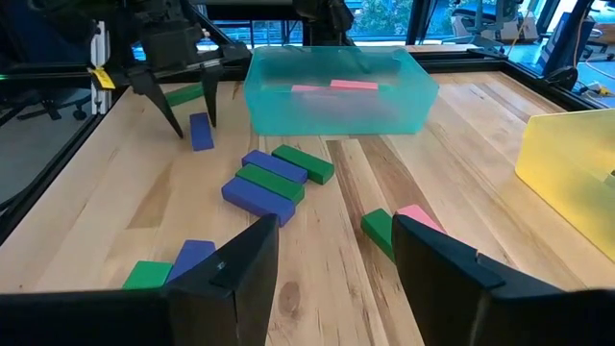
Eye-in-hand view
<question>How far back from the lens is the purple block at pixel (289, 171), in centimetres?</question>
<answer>34.2 cm.</answer>
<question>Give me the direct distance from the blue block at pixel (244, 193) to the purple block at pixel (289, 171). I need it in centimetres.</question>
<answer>5.6 cm.</answer>
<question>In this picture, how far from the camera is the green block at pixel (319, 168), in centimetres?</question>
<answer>34.9 cm.</answer>
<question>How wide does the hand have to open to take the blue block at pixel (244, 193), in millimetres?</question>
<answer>26 mm.</answer>
